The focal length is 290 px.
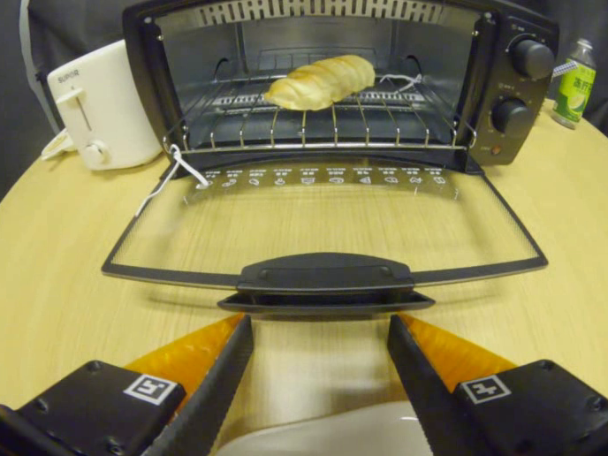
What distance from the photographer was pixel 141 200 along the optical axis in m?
0.23

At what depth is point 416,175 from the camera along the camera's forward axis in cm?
23.3

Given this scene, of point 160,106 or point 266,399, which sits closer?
point 266,399

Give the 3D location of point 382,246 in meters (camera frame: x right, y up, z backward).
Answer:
(0.050, -0.014, -0.180)

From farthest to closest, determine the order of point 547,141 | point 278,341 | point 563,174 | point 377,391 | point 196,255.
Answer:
point 547,141, point 563,174, point 196,255, point 278,341, point 377,391

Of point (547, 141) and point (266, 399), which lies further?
point (547, 141)

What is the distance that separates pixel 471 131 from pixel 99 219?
348mm

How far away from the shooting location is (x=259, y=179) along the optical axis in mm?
239

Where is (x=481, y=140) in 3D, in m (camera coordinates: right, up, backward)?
(0.155, 0.085, -0.202)

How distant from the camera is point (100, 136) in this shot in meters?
0.23

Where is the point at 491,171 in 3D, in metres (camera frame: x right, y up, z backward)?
(0.186, 0.062, -0.233)

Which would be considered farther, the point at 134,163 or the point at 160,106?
the point at 134,163

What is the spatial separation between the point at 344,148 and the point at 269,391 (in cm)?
21.7

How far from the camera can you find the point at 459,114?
0.633 ft

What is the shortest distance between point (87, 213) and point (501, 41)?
1.320 feet

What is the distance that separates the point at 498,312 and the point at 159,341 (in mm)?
201

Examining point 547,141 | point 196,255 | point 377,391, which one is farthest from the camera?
point 547,141

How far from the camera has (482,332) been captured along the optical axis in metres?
0.13

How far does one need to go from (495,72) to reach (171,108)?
26.8 centimetres

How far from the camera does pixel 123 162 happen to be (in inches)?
10.18

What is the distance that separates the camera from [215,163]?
24.3 centimetres

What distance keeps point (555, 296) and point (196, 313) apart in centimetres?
23.4

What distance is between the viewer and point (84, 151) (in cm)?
24.3
